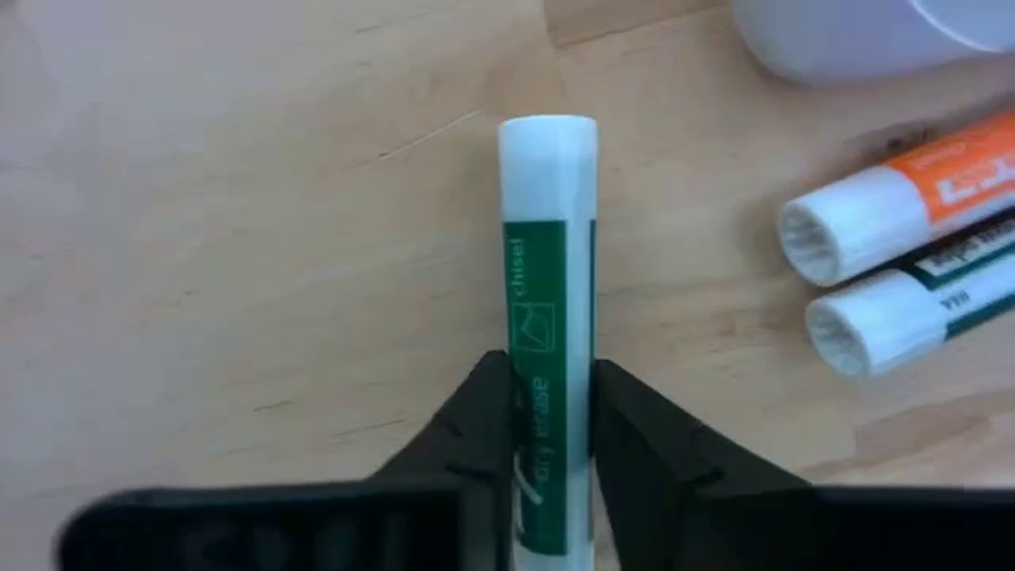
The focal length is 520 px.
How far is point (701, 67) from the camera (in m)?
0.103
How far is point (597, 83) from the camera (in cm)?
10.3
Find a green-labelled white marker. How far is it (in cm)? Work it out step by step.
Location: (547, 141)
Edges: (509, 343), (592, 343)
Span in the image = 592 - 509 = 83 px
Actual span ≈ 1.5 cm
Depth = focal length · actual span / span in the image = 520 · 1.5 / 83 = 9.4 cm
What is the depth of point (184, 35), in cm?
9.6
